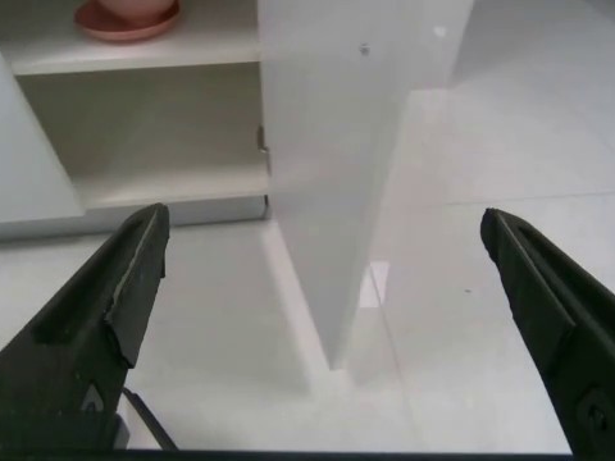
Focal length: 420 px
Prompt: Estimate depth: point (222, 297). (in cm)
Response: 81.8 cm

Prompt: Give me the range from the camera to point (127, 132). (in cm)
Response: 92.3 cm

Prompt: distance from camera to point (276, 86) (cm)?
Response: 61.0 cm

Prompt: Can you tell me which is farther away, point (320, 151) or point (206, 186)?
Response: Point (206, 186)

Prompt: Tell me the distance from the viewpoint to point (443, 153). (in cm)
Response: 111.5 cm

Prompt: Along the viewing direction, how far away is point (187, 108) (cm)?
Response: 97.5 cm

